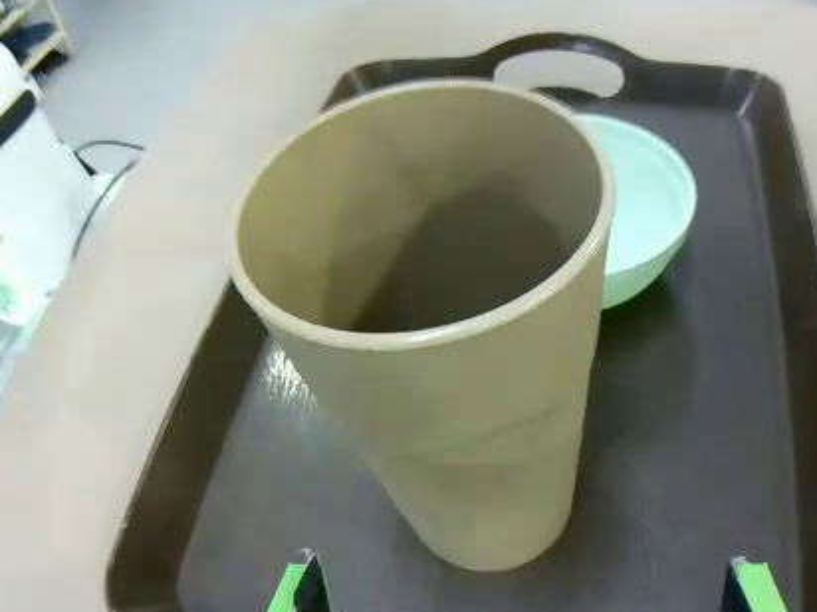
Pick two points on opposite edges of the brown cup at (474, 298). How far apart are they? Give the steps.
Actual span ≈ 11.3 cm
Edges: (332, 109), (580, 438)
Apparent span = √((580 - 332)² + (438 - 109)²) = 412 px
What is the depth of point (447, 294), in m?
0.231
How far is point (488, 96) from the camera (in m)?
0.175
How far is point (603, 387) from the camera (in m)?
0.311
